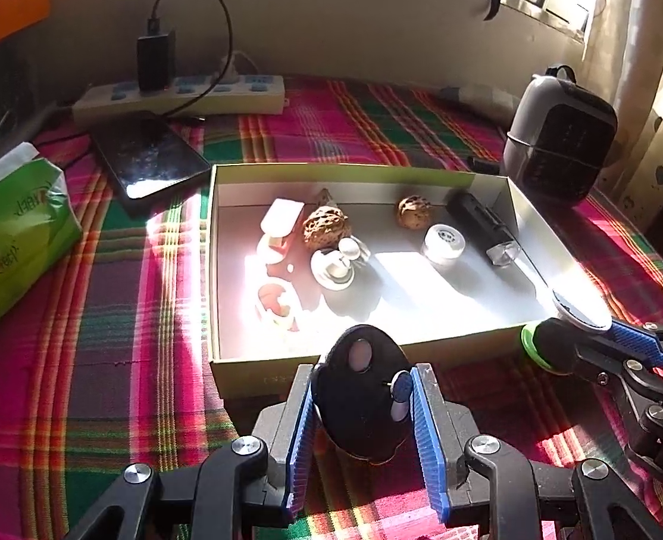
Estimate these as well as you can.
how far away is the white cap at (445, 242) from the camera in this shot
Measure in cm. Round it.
Approximately 24 centimeters
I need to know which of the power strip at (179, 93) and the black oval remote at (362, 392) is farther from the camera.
The power strip
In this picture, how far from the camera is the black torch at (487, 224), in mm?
Approximately 257 millimeters
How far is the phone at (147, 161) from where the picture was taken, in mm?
Approximately 273 millimeters
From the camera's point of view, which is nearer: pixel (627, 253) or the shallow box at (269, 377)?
The shallow box at (269, 377)
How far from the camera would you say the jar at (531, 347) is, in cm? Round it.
Approximately 14 centimeters
